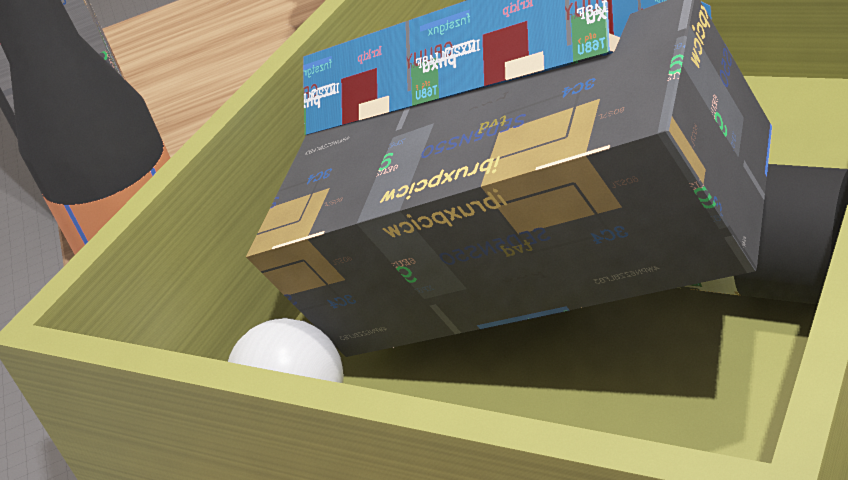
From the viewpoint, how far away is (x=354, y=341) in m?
0.516

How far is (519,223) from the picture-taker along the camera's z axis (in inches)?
16.81

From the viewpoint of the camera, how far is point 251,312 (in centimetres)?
55.1

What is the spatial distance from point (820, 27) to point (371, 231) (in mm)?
315

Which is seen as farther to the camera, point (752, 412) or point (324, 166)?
point (324, 166)

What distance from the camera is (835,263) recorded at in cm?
35.3

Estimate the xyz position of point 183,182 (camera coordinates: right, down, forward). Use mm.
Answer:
(-106, -25, 498)

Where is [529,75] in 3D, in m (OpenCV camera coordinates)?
(0.042, -0.066, 0.453)

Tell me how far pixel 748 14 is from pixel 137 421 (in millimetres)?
412

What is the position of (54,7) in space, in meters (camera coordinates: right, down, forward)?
(-0.155, -0.098, 0.474)

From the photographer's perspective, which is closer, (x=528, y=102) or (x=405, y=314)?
(x=528, y=102)

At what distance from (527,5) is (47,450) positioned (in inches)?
55.11

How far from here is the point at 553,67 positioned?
0.443 metres

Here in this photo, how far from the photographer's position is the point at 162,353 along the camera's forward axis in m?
0.398

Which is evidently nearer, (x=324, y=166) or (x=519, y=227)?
(x=519, y=227)

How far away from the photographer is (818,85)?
638 millimetres

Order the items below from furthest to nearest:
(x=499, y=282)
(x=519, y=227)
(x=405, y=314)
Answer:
(x=405, y=314) → (x=499, y=282) → (x=519, y=227)

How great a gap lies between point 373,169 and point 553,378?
4.94 inches

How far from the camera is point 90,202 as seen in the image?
0.503 metres

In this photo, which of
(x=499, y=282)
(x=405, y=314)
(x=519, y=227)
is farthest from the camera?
(x=405, y=314)

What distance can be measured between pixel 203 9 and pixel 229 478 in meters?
0.607

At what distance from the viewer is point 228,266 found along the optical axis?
0.532 m

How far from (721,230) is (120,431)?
23.5cm
